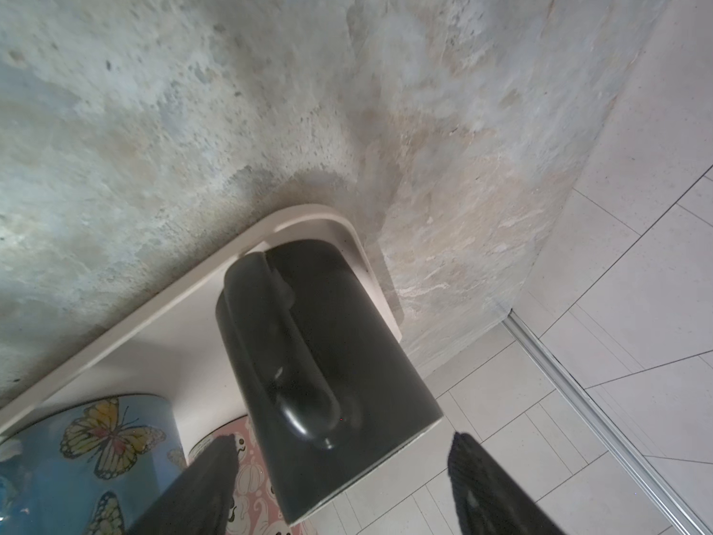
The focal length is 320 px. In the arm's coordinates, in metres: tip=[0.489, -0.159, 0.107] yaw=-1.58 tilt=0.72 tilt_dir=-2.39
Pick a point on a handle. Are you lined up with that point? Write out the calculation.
Handle: at (271, 328)
Spot straight below the gripper: (325, 420)
Gap right in the picture ≈ -0.003 m
Gap up in the picture ≈ 0.018 m
Picture right, in the arm's axes = (cos(yaw), sin(yaw)) = (cos(-1.58), sin(-1.58)) = (-0.009, -1.000)
Picture up, in the arm's axes = (-sin(yaw), cos(yaw)) = (1.000, -0.009)
Move = gap right * picture right + gap up * picture up = -0.003 * (-0.009, -1.000) + 0.018 * (1.000, -0.009) = (0.018, 0.003) m
Target = tip + move = (0.489, -0.159) + (0.018, 0.003) = (0.507, -0.156) m
Distance to move = sqrt(0.018^2 + 0.003^2) = 0.018 m
Lined up (within 0.02 m)? 0.018 < 0.02, so yes
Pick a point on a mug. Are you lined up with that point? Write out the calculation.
Mug: at (73, 478)
Spot straight below the gripper: (325, 420)
Gap right in the picture ≈ -0.105 m
Gap up in the picture ≈ -0.067 m
Picture right, in the arm's axes = (cos(yaw), sin(yaw)) = (cos(-1.58), sin(-1.58)) = (-0.009, -1.000)
Picture up, in the arm's axes = (-sin(yaw), cos(yaw)) = (1.000, -0.009)
Move = gap right * picture right + gap up * picture up = -0.105 * (-0.009, -1.000) + (-0.067) * (1.000, -0.009) = (-0.066, 0.106) m
Target = tip + move = (0.489, -0.159) + (-0.066, 0.106) = (0.423, -0.053) m
Distance to move = sqrt((-0.066)^2 + 0.106^2) = 0.125 m
Lined up (within 0.02 m)? 0.125 >= 0.02, so no
